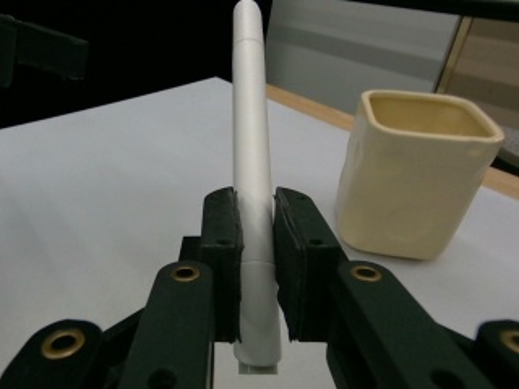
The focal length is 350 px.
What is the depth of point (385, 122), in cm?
28.9
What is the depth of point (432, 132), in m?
0.284
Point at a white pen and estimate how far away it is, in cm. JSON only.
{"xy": [257, 350], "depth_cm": 7.8}
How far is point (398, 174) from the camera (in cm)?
23.0
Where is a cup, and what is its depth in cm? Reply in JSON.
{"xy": [424, 143], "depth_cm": 21.4}
